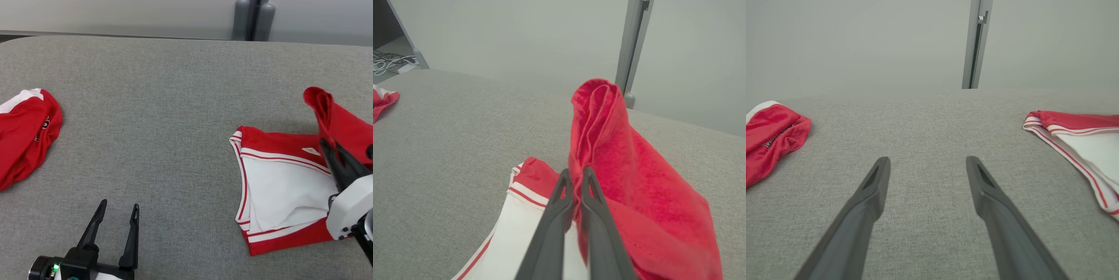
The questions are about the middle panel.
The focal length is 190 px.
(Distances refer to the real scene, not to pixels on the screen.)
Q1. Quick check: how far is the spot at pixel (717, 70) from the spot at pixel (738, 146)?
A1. Somewhere around 29.5 centimeters.

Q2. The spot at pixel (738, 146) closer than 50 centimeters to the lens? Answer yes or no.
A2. yes

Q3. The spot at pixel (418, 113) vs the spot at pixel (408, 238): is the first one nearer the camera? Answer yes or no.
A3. no

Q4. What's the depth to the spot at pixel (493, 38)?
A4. Approximately 75.2 centimeters.

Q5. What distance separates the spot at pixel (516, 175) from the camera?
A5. Around 25.7 centimeters.

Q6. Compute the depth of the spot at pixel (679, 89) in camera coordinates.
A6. Estimated at 56.0 centimeters.

